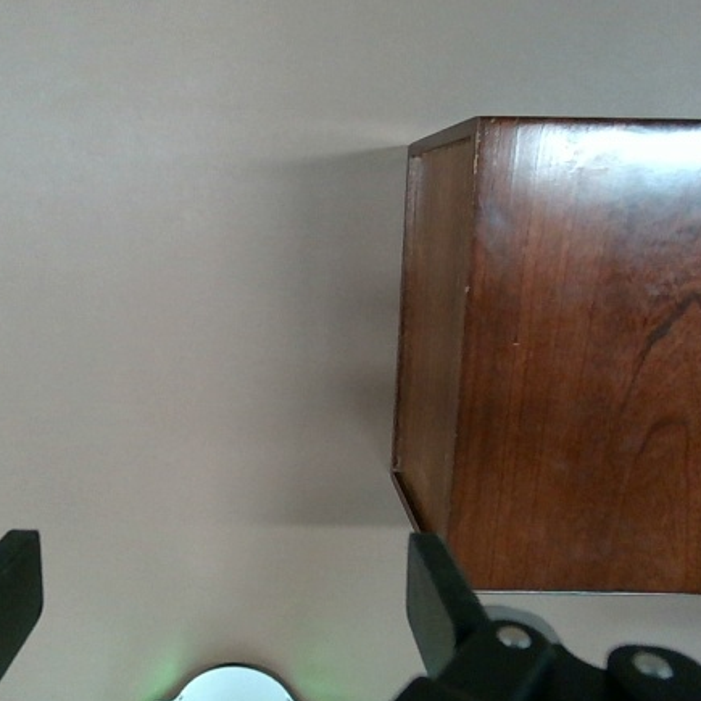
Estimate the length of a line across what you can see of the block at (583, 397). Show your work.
Physical size ~ 33.9 cm
Edges: (583, 120), (583, 589)
Apparent size = 589 - 120 = 469 px
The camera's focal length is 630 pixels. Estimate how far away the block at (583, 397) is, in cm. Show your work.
Depth = focal length * physical size / apparent size = 630 * 33.9 / 469 = 45.5 cm
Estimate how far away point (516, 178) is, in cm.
41.0
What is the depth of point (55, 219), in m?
0.626
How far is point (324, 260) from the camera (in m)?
0.631
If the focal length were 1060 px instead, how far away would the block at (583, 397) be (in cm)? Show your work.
Depth = focal length * physical size / apparent size = 1060 * 33.9 / 469 = 76.6 cm
